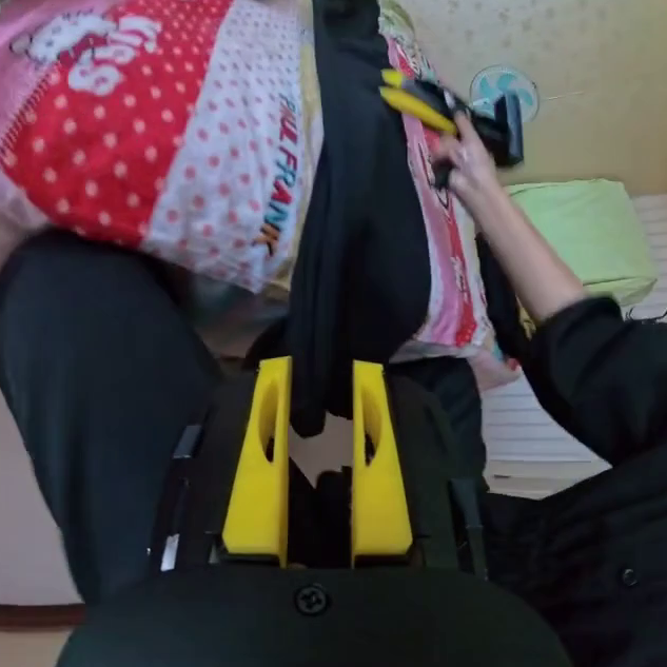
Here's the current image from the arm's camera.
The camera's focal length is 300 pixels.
Input: Depth-wise, how much farther is the surface at [226, 163] than the surface at [398, 528]?
Output: Close to 11.6 cm.
Input: Need the closer of the surface at [146, 175] and the surface at [516, 315] to the camera.
Output: The surface at [146, 175] is nearer the lens.
Input: Along the viewing direction, how far away is the surface at [126, 201]?
Output: 14.0 cm or so.
Input: Is the surface at [283, 244] nearer the camera than the surface at [143, 333] is?
Output: No.
Input: How distant is the surface at [226, 163] from the surface at [398, 528]?
Output: It comes to 21.8 cm.
